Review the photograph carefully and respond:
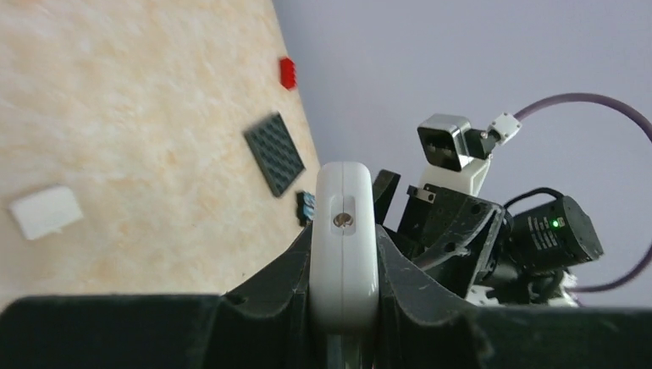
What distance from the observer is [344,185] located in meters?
0.10

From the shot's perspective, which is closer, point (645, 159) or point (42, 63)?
point (42, 63)

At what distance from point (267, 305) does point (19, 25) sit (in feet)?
1.40

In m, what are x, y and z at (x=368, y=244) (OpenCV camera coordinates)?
(0.011, 0.015, 0.094)

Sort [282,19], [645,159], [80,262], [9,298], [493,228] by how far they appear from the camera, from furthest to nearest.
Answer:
[282,19]
[645,159]
[80,262]
[9,298]
[493,228]

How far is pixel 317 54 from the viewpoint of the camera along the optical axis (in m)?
0.89

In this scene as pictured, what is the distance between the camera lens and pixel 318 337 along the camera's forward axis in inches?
3.49

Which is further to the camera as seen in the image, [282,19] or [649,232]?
[282,19]

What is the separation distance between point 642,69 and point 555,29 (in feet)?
0.56

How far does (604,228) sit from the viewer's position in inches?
27.86

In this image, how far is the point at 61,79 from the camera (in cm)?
37.4

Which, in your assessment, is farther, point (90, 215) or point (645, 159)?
point (645, 159)

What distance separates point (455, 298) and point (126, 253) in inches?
15.44

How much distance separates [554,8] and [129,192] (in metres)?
0.79

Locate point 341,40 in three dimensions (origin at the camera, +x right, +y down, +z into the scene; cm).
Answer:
(3.8, -33.9, 85.7)

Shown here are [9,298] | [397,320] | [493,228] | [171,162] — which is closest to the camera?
[397,320]

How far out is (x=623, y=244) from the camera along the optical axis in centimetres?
69.7

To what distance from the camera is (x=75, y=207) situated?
1.167ft

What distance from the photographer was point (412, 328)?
0.194ft

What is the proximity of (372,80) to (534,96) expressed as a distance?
346mm

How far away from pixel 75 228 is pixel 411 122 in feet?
2.17

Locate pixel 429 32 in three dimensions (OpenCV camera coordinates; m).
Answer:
(0.225, -0.329, 0.778)

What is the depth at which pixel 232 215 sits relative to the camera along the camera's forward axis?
550 millimetres
